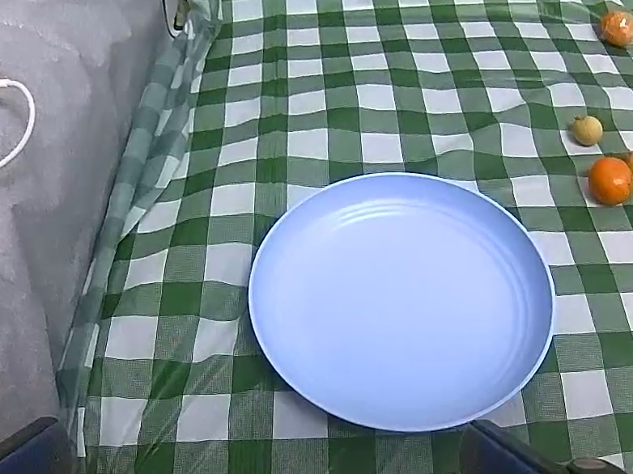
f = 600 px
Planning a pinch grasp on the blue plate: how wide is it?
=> About 7.7 in
